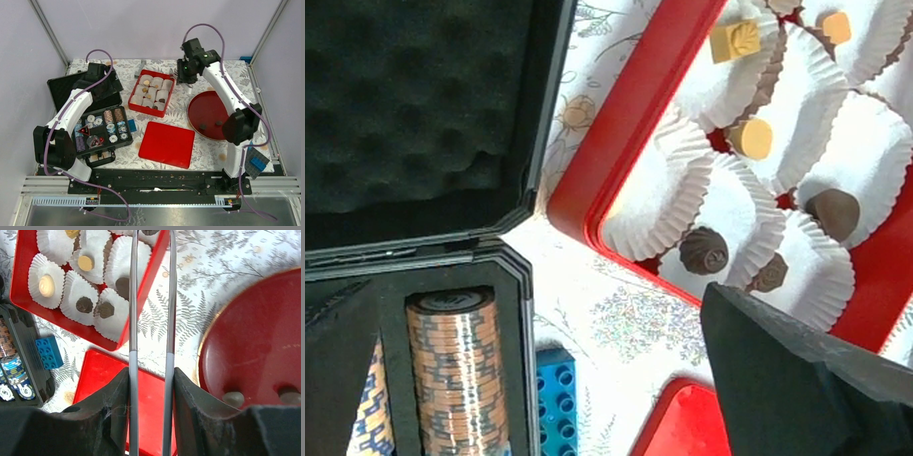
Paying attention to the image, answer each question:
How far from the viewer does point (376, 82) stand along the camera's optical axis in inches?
7.54

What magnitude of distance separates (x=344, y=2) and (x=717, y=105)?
0.718 feet

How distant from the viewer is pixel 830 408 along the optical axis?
0.09m

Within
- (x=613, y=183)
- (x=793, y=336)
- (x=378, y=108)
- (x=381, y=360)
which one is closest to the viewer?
(x=793, y=336)

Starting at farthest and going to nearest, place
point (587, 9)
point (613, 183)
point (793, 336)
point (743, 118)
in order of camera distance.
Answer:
point (743, 118) > point (587, 9) > point (613, 183) > point (793, 336)

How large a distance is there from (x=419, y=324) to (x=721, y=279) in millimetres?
195

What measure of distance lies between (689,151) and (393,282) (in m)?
0.17

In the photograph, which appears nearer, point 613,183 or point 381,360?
point 381,360

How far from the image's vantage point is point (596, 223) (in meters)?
0.26

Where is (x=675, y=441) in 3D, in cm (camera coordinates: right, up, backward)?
(4.2, -13.7, -37.4)

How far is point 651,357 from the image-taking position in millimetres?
358

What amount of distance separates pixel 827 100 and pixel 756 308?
0.27 m

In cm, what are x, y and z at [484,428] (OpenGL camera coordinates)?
(-5.5, -8.8, -24.6)

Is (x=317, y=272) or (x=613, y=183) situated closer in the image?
(x=317, y=272)

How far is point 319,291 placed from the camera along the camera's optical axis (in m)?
0.22

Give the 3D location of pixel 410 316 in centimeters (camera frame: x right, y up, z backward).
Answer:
(-8.5, -3.8, -23.7)

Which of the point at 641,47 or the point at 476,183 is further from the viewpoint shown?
the point at 641,47

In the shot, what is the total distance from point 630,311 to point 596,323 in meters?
0.02

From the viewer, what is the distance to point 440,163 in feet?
0.76

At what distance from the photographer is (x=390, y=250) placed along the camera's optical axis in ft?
0.76

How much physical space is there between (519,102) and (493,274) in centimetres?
8.0

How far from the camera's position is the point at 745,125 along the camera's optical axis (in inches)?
13.06

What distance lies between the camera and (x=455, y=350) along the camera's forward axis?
23.4cm
